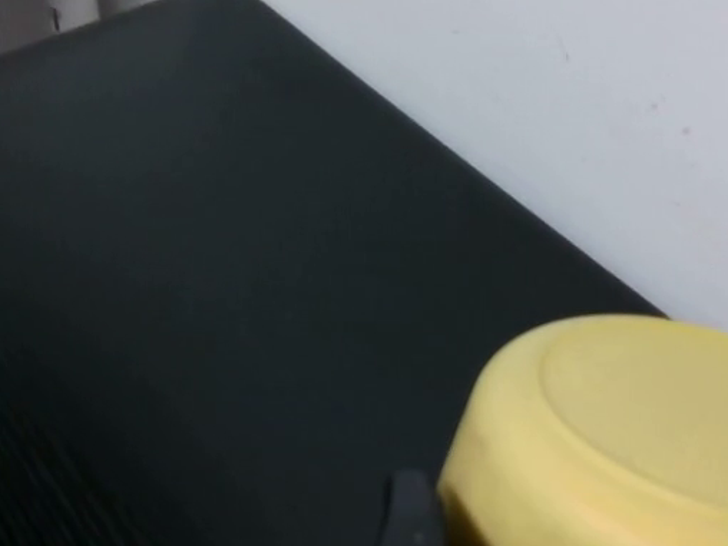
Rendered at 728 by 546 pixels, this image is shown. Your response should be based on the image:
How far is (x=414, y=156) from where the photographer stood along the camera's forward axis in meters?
0.490

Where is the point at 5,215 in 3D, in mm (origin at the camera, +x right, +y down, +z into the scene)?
(-177, -28, 423)

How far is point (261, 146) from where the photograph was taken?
479mm

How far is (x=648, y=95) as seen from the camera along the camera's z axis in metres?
0.412

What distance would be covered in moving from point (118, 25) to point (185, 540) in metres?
0.344

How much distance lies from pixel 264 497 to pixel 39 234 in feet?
0.584

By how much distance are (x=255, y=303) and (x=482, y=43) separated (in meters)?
0.188

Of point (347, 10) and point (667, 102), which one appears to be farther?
point (347, 10)

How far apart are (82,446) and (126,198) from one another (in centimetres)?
14.3

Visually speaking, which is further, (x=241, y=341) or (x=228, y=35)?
(x=228, y=35)

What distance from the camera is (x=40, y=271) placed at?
0.403 metres

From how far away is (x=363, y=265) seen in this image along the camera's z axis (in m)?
0.430

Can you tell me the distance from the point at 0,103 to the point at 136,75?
0.078 meters

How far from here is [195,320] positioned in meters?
0.395

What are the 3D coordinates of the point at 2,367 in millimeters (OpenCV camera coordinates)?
(-157, 41, 369)

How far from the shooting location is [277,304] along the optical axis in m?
0.408

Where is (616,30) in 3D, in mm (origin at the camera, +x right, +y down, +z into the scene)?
(116, -111, 410)

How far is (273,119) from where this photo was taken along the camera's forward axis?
496 millimetres

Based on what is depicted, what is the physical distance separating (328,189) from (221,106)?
88 millimetres

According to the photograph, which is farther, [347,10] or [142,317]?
[347,10]

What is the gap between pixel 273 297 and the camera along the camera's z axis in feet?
1.345
